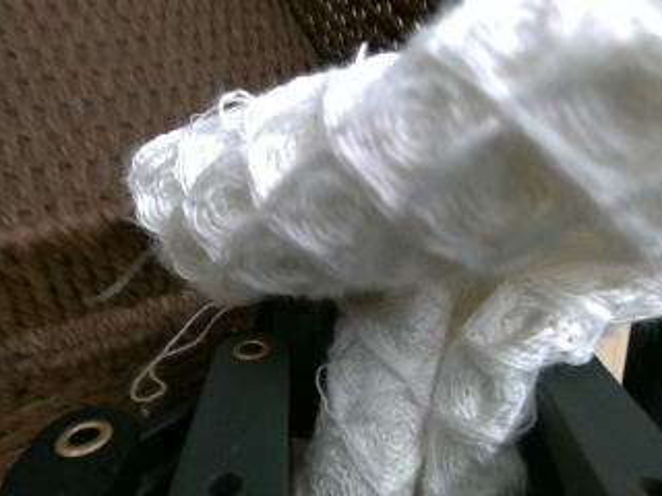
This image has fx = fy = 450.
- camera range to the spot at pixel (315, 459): 0.071m.
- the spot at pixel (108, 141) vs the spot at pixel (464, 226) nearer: The spot at pixel (464, 226).
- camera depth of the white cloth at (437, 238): 0.054m.
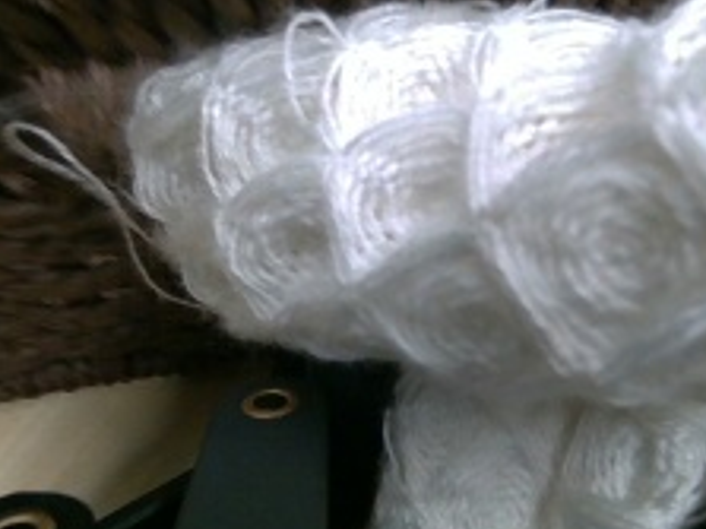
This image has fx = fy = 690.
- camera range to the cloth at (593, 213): 0.051m.
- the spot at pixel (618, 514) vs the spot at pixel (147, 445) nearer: The spot at pixel (618, 514).
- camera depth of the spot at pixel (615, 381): 0.053m.
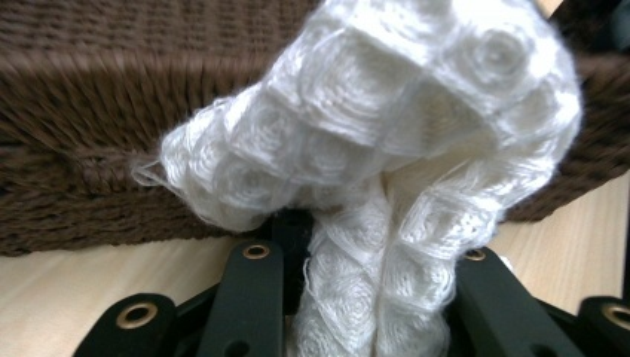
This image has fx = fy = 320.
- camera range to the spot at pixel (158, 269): 0.164m.
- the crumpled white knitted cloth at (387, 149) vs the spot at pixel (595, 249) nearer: The crumpled white knitted cloth at (387, 149).
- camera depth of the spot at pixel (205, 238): 0.174m.
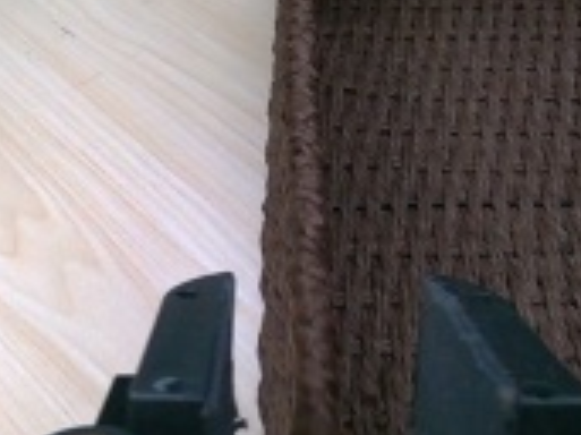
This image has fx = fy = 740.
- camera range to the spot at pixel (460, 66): 0.365m.
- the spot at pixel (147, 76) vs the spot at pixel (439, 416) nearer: The spot at pixel (439, 416).
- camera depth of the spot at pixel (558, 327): 0.268m.
